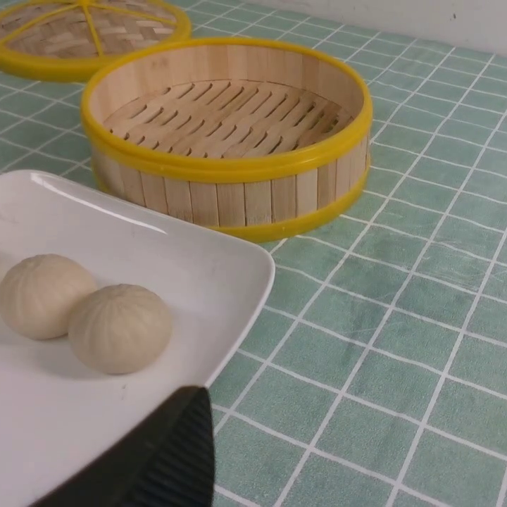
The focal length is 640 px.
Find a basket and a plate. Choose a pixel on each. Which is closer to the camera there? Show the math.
Basket: at (229, 118), depth ~ 55.3 cm
Plate: at (0, 414), depth ~ 33.3 cm
Depths: 33.3 < 55.3
Closer to the camera: plate
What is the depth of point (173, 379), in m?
0.354
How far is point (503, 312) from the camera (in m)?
0.418
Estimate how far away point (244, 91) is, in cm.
59.6
